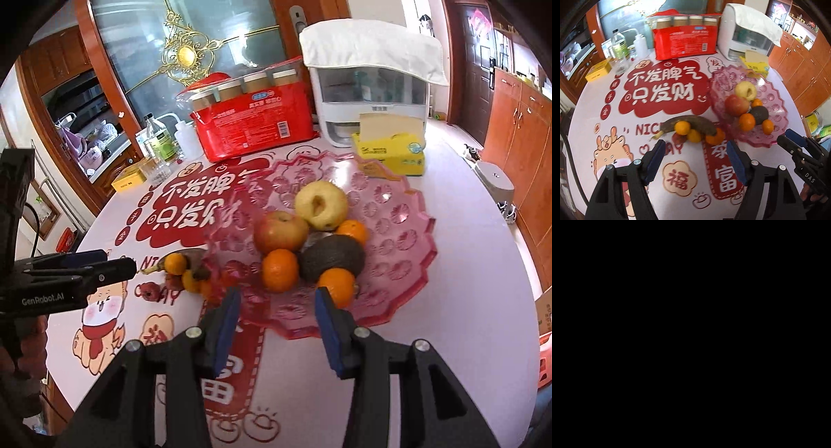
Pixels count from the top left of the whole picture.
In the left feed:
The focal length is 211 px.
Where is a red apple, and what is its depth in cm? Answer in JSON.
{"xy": [280, 231], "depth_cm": 24.1}
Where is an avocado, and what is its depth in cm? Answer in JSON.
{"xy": [333, 257], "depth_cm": 20.8}
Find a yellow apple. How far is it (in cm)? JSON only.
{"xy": [321, 205], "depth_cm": 26.4}
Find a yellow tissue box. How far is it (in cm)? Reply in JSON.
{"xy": [390, 152], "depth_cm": 31.0}
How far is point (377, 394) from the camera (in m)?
0.045
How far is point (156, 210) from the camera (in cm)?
45.8
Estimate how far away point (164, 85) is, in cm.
50.1
